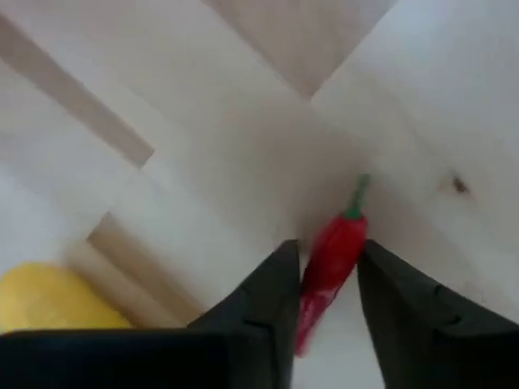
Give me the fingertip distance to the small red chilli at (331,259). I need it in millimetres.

11 mm

